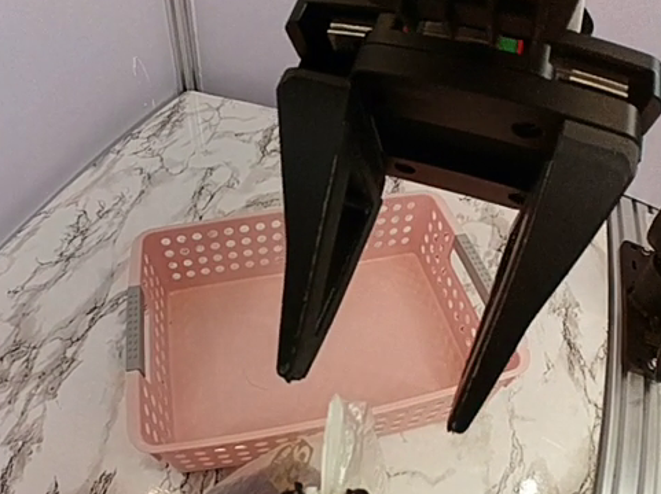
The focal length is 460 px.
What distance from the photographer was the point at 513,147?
129mm

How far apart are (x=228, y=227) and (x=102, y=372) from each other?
0.183 metres

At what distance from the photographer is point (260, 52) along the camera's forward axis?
0.708 meters

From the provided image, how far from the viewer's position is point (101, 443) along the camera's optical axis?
34.0 centimetres

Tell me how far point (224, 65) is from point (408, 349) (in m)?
0.584

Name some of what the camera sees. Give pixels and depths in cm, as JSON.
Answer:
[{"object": "whitish zipper", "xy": [335, 467], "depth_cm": 9.2}]

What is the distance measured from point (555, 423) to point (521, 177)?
1.084 feet

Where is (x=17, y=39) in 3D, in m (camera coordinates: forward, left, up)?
(0.444, 0.383, 0.262)

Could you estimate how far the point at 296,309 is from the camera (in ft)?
0.380

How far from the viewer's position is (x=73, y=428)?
346mm

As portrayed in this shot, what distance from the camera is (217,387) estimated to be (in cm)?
38.4

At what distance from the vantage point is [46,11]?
467 millimetres

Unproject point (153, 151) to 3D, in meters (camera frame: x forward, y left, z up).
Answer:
(0.628, 0.255, 0.139)

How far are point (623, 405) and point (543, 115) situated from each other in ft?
1.348

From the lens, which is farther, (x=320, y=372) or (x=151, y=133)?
(x=151, y=133)

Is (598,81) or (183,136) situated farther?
(183,136)

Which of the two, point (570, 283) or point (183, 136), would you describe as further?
point (183, 136)

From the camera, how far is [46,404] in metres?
0.359
